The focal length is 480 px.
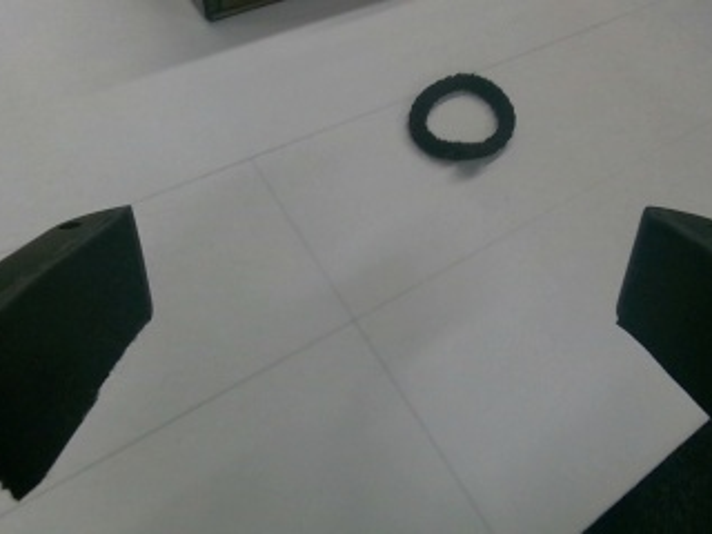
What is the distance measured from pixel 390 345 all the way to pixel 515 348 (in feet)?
0.172

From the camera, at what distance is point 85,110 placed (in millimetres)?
227

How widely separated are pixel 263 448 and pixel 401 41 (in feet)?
0.756

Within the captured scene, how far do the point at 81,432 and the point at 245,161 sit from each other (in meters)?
0.130

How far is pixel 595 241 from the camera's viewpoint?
0.758 feet

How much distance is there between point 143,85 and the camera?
9.38 inches

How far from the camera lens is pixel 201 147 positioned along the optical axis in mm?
225

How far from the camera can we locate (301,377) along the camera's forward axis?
0.182m

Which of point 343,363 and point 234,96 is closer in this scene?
point 343,363

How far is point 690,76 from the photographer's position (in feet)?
0.983

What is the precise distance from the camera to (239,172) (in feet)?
0.726

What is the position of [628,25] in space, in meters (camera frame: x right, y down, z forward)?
(0.178, -0.158, 0.316)

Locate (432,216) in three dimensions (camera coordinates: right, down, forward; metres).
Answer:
(0.035, -0.023, 0.224)

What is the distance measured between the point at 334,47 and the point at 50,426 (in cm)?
25.1

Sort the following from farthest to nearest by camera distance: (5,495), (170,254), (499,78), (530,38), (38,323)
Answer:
(530,38), (499,78), (170,254), (5,495), (38,323)

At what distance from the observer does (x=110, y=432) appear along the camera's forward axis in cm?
16.3

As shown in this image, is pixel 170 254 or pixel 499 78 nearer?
pixel 170 254

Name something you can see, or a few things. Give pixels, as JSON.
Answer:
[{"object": "ring", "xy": [461, 114]}]
